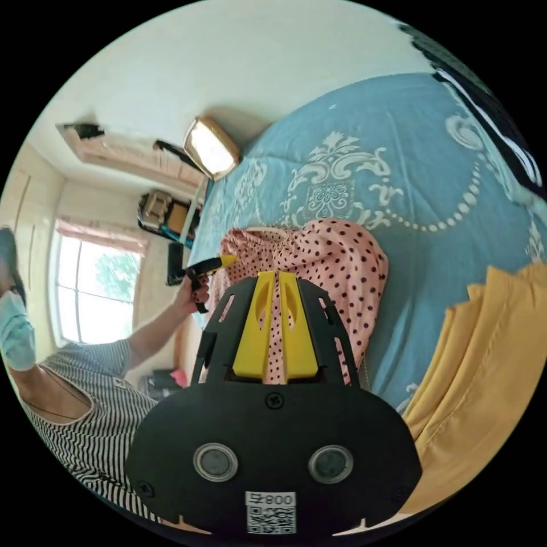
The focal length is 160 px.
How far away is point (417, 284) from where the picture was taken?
0.162 metres

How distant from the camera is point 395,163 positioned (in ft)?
0.630

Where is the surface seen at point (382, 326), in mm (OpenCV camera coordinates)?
(148, 68, 189)

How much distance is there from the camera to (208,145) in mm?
721

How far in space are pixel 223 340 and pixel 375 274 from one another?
190 millimetres

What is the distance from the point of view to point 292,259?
297 mm

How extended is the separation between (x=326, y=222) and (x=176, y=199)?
2.788 m

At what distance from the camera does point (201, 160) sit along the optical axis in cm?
88.5

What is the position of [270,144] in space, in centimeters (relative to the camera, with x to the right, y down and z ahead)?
(-2.5, -56.1, 53.5)

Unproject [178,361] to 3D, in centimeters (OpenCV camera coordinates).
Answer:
(-248.1, 211.8, 330.3)

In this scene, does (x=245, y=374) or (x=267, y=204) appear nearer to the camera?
(x=245, y=374)

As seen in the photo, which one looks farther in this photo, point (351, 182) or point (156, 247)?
point (156, 247)

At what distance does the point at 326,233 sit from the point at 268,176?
0.406 meters

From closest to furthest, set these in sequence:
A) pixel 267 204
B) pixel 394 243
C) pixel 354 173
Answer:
pixel 394 243, pixel 354 173, pixel 267 204

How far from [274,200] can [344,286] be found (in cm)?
34.9

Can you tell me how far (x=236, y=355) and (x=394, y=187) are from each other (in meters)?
0.312

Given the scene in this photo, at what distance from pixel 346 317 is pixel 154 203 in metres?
2.692

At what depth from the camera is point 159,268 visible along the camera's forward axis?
2.753 m

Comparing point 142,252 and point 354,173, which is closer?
point 354,173

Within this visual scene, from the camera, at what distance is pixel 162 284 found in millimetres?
2856

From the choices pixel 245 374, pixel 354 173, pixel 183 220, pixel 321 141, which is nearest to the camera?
pixel 245 374

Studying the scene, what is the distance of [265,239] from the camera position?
0.411 metres

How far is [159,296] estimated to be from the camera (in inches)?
112.91
